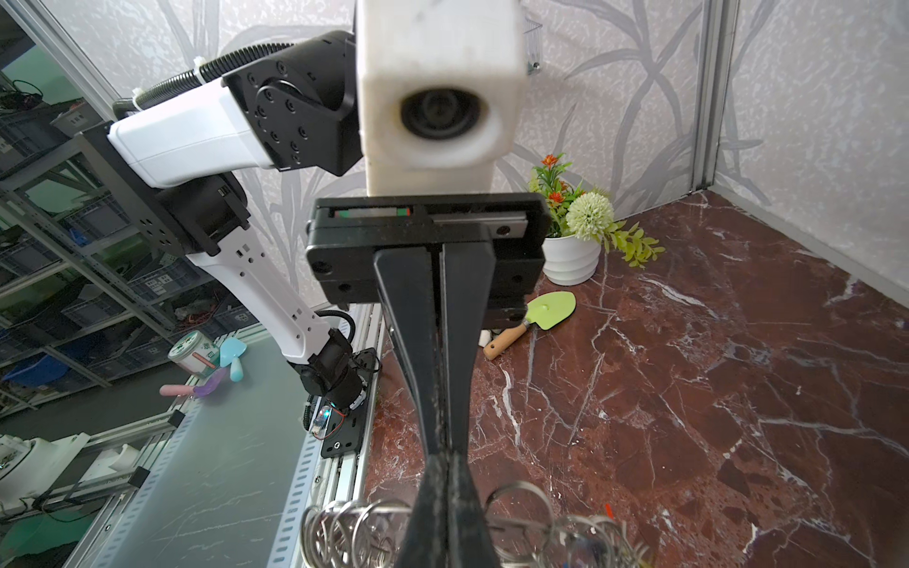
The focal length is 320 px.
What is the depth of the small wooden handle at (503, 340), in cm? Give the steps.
Real size ≈ 8.3 cm
Edges: (485, 356), (524, 323)
Apparent size = sqrt((524 - 485)^2 + (356 - 323)^2) = 51 px
Depth = focal length * real size / apparent size = 320 * 8.3 / 51 = 52.1 cm
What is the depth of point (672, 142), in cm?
65.5
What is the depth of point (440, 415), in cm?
10.5
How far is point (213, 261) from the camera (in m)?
0.36
